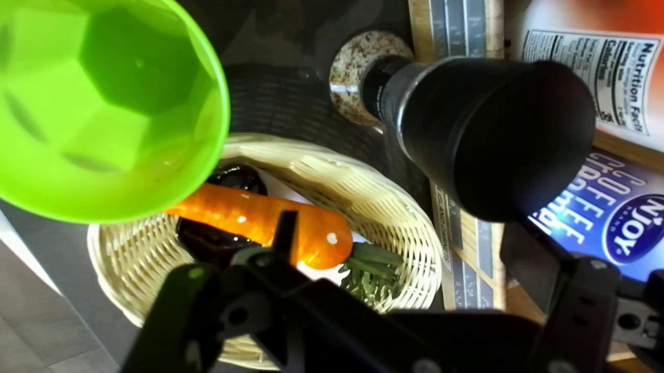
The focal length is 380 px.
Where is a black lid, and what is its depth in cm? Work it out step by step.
Position in the image: (499, 118)
Edge pixels: (493, 221), (500, 60)
Span in the image = sqrt((500 - 493)^2 + (221 - 60)^2) = 161 px
Real span ≈ 5.9 cm
Distance = focal length * real span / span in the image = 380 * 5.9 / 161 = 13.9 cm
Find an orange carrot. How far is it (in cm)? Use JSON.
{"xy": [238, 211], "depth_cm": 21.9}
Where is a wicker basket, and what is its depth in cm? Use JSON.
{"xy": [137, 252], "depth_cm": 23.7}
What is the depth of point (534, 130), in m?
0.134
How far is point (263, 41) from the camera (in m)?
0.234
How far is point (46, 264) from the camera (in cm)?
25.2
